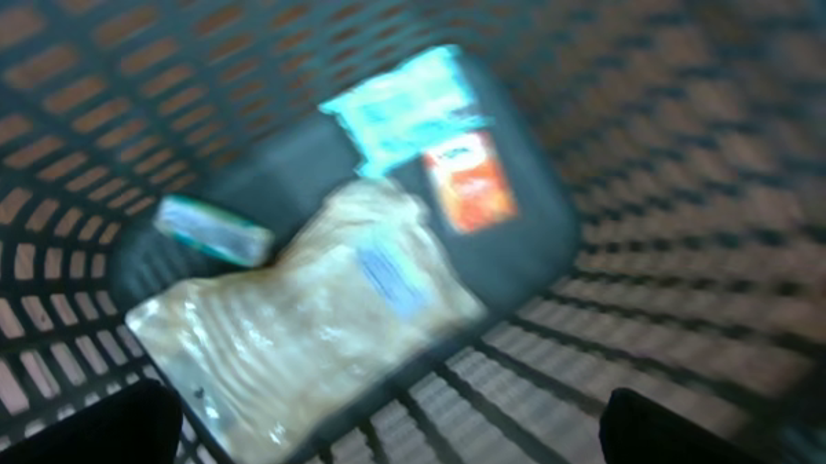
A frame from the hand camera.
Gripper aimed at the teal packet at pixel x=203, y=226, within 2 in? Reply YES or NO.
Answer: NO
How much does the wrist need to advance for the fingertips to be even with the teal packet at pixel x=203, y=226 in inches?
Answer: Approximately 8.2 in.
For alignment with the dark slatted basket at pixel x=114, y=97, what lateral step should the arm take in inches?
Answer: Around 5.3 in to the left.
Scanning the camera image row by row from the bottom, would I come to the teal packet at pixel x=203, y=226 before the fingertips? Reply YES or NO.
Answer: NO.
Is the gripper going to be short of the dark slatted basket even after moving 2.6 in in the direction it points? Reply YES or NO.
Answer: YES
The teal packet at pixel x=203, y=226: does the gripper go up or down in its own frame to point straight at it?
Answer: You'd move down.
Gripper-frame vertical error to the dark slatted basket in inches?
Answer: That's 1.7 in up, gripper frame.
